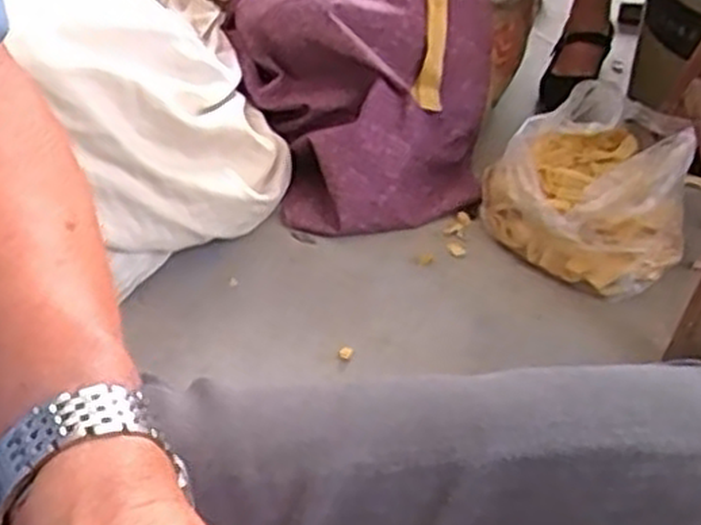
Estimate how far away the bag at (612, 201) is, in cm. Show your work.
Edge pixels: (493, 163), (679, 261)
Actual size ≈ 26.1 cm
Apparent size = √((679 − 493)² + (261 − 163)²) = 210 px
Focal length ≈ 860 px
Depth = focal length × actual size / apparent size = 860 × 26.1 / 210 = 106.9 cm
